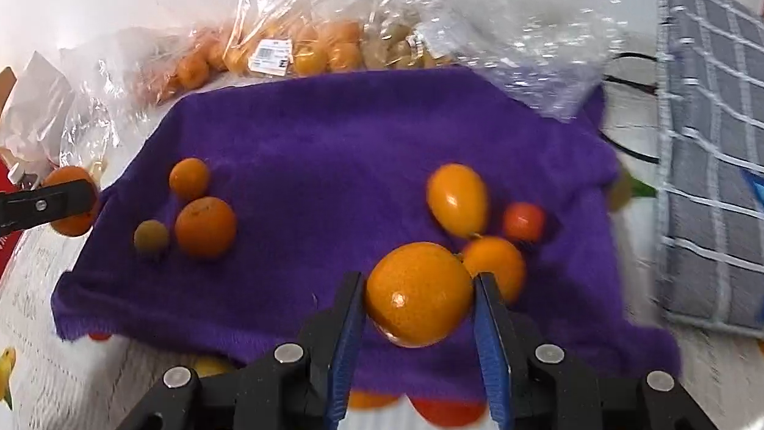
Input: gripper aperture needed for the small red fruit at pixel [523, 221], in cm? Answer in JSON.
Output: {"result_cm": 2.3}
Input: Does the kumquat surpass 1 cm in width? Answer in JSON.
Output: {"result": true}
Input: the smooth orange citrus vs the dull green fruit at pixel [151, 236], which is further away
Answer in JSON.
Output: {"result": "dull green fruit"}
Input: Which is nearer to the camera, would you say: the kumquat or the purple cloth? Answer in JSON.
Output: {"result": "kumquat"}
